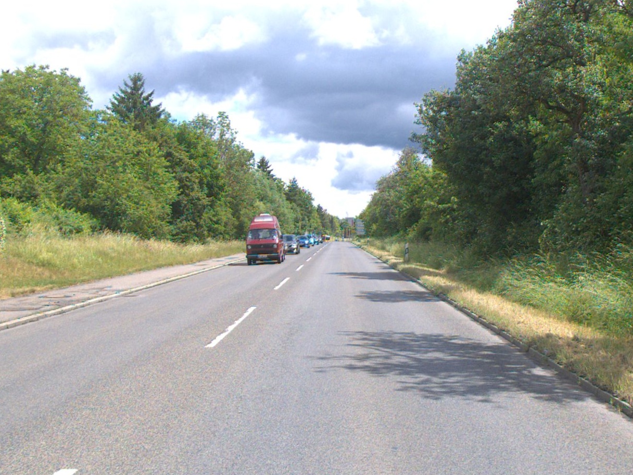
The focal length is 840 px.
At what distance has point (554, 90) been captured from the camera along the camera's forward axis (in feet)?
74.9

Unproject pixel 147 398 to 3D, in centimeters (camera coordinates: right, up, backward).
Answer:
(-156, -142, -786)

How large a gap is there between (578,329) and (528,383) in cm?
417

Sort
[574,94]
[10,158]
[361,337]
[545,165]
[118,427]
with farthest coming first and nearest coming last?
1. [10,158]
2. [545,165]
3. [574,94]
4. [361,337]
5. [118,427]

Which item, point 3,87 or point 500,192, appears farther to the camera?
point 3,87

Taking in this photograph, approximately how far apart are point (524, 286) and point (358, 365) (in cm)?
1015

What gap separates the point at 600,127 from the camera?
2207 cm

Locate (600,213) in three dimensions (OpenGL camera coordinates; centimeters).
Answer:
(725, 58, -2106)

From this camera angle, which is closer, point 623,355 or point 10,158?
point 623,355

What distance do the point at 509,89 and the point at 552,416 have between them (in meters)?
14.8

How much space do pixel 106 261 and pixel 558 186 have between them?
21.9 meters

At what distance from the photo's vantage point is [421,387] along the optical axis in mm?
8618

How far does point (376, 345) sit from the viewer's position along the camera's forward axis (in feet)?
38.1

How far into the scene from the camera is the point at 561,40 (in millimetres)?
21026

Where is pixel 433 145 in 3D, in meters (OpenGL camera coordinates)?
(4.47, 3.36, -31.84)

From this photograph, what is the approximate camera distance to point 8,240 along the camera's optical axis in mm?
35058

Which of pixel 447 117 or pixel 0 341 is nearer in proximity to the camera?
pixel 0 341

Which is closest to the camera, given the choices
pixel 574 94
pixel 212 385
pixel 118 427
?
pixel 118 427

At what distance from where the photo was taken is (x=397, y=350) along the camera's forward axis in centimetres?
1107

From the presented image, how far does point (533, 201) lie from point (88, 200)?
105 ft

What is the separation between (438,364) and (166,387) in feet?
11.3

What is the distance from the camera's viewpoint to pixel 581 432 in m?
6.57

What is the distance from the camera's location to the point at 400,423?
22.3ft
